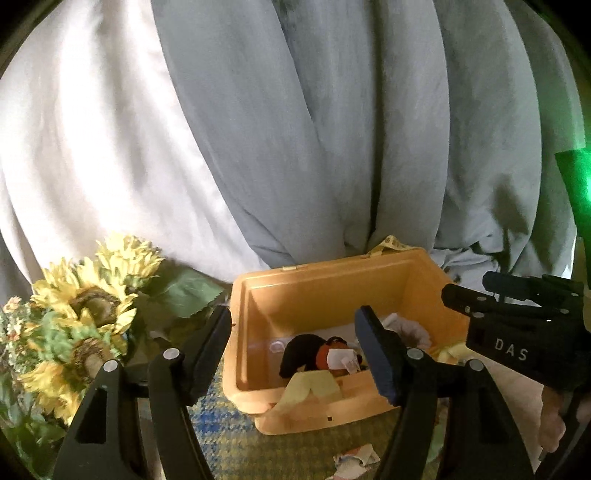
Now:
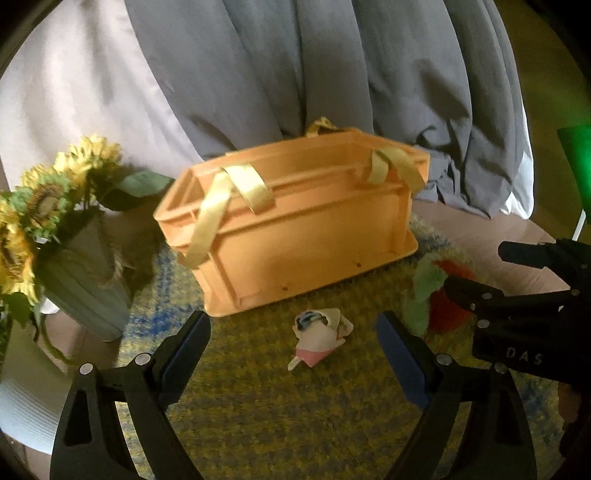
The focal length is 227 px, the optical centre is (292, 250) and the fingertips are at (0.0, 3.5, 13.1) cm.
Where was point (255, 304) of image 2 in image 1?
[301, 429]
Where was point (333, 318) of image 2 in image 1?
[367, 456]
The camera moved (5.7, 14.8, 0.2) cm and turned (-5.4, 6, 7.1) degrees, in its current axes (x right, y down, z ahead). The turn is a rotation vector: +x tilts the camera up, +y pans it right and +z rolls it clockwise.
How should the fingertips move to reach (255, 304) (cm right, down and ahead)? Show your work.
Match in image 1: (301, 429)
Lens distortion: too large to triangulate
Depth by eye ~ 24.8 cm
Right of the camera ~ -4.2 cm
Down from the camera ~ 6.0 cm
Offset = (right, down, depth) - fingertips = (-4.2, 6.0, 24.8) - (0.0, 3.5, 13.1) = (-4.2, 2.5, 11.7) cm
Between the fingers? no
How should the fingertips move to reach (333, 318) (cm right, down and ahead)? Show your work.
Match in image 1: (367, 456)
Lens distortion: too large to triangulate
Depth by eye ~ 20.0 cm
Right of the camera ~ 3.8 cm
Down from the camera ~ 6.3 cm
Offset = (right, down, depth) - fingertips = (3.8, 6.3, 20.0) - (0.0, 3.5, 13.1) = (3.8, 2.8, 6.9) cm
Between the fingers? no
